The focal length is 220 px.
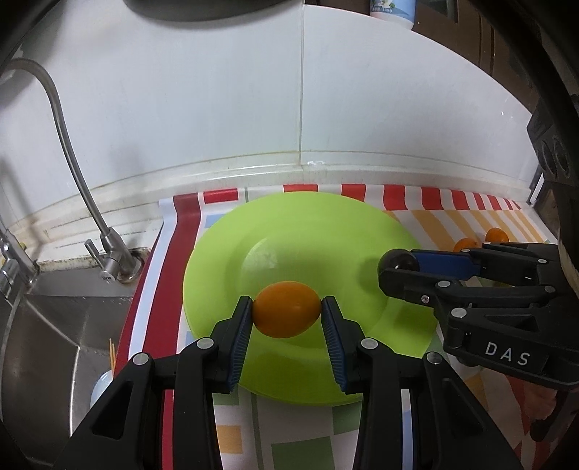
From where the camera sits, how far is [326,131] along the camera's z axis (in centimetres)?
23.5

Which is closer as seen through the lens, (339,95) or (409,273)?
(409,273)

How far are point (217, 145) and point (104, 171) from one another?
0.165 m

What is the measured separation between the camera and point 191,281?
167 millimetres

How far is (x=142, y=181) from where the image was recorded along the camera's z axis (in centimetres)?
23.3

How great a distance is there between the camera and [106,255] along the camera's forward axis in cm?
17.6

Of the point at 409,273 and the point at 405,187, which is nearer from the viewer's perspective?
the point at 409,273

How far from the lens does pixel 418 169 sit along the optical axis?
0.277m

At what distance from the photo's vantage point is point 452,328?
0.062 meters

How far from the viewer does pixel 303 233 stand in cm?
22.5

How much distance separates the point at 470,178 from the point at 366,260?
303mm

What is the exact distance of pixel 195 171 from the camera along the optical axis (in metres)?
0.242

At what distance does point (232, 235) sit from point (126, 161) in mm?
177

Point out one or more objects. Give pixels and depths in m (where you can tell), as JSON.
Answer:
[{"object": "small orange fruit", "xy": [286, 308], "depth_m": 0.107}, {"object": "steel sink", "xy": [54, 332]}, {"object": "faucet", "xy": [72, 162]}, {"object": "lime-green plate", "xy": [325, 224], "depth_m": 0.232}]

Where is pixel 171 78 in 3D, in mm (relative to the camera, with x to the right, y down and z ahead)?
(-120, -175, 159)

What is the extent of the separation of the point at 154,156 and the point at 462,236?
413mm

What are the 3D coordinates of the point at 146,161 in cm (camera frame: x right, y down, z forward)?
(-17.2, -10.4, 21.9)

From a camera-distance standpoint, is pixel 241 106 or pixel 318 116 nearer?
pixel 241 106
